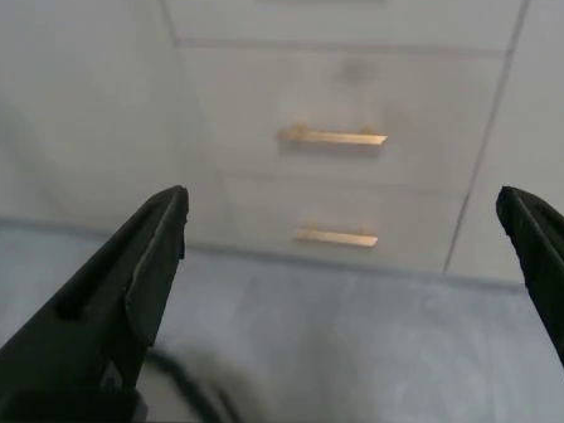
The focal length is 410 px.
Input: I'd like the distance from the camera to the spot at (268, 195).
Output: Depth: 75.1 cm.
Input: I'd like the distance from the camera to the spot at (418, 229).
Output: Depth: 74.2 cm.
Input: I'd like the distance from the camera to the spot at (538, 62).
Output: Depth: 46.5 cm.
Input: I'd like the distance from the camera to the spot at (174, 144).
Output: Depth: 70.1 cm.
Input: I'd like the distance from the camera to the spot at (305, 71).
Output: Depth: 53.9 cm.
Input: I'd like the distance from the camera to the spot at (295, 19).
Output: Depth: 49.0 cm.
